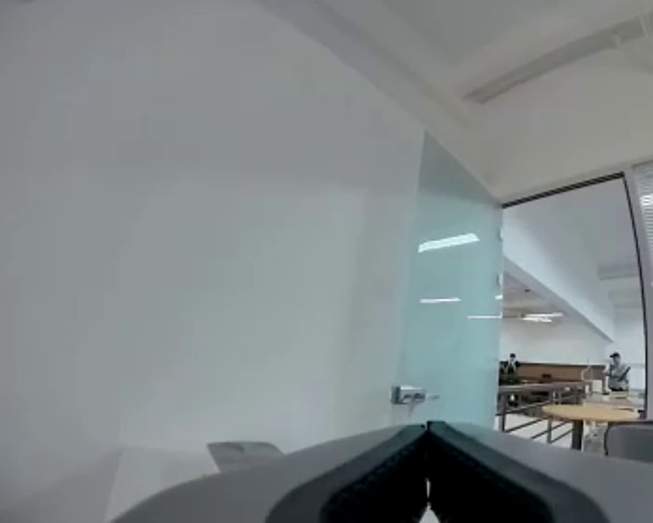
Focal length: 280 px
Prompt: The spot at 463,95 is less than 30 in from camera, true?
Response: Nope.

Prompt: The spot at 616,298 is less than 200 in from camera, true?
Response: Yep.

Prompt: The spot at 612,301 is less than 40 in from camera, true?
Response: Nope.

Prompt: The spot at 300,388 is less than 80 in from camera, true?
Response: Yep.

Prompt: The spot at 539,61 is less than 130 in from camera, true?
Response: Yep.

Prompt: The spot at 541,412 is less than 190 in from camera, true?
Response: Yep.

